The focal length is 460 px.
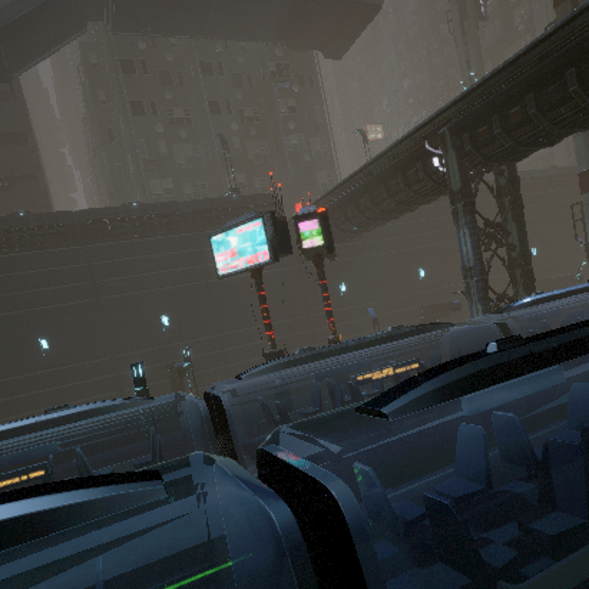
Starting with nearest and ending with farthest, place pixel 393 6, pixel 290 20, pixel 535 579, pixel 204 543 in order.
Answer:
pixel 535 579
pixel 204 543
pixel 290 20
pixel 393 6

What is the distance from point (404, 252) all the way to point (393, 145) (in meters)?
14.1

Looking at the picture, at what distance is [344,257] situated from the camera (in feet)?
102

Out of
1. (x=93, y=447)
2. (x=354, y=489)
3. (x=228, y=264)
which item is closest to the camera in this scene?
(x=354, y=489)

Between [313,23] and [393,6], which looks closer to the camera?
[313,23]

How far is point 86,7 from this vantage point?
31.1 metres

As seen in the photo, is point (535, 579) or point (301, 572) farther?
point (535, 579)

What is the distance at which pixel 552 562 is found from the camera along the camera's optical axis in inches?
153

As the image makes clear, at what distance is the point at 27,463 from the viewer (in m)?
22.5

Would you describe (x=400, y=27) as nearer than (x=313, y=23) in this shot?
No

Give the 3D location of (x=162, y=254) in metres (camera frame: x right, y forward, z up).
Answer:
(-7.39, 26.46, 2.06)

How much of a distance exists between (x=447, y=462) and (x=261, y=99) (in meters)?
38.0

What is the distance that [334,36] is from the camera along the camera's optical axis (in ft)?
124

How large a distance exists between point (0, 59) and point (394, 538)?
3280 centimetres

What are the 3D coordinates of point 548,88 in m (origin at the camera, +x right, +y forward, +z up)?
(7.72, 14.89, 6.12)

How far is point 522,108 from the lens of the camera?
50.3ft

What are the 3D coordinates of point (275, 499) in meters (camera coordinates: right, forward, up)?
(-0.13, 3.01, -1.43)

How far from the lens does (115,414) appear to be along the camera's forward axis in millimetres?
24215

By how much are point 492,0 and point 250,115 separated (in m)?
39.3

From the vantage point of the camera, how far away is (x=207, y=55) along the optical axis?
3981 centimetres

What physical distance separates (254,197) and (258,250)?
15794mm

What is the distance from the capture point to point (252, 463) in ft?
64.5

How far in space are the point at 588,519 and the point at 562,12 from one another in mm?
27542
